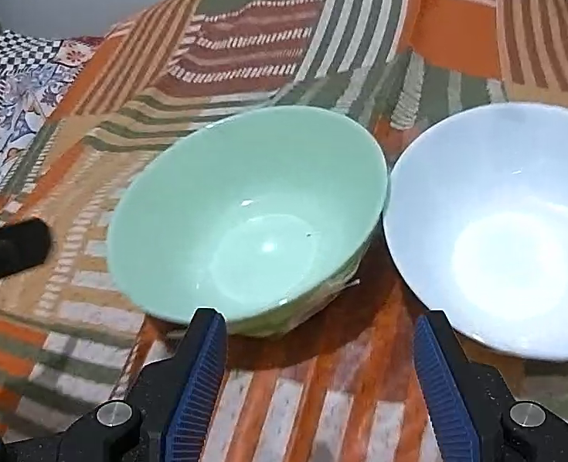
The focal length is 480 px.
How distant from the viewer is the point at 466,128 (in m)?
0.233

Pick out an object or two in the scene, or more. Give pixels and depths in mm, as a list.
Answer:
- white bowl [534,229]: 229 mm
- green bowl [245,212]: 281 mm

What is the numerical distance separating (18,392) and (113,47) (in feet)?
1.811

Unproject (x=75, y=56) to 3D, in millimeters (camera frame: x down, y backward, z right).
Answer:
(-316, -786, -392)

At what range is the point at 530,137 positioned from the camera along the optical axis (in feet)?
0.748

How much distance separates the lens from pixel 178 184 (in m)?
0.272

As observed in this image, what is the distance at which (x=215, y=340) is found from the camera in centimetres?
10.7

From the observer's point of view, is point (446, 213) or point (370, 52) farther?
point (370, 52)

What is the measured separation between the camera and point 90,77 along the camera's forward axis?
0.622 m

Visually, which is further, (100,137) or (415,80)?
(100,137)

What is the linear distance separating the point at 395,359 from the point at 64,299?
8.64 inches

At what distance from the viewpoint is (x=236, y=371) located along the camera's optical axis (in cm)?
21.6

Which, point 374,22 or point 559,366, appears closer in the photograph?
point 559,366

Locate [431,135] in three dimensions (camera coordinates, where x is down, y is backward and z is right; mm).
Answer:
(-48, -228, 74)

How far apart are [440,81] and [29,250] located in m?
0.329

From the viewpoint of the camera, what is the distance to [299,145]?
0.263m

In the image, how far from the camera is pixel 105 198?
349mm

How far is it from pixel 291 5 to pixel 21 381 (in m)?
0.502
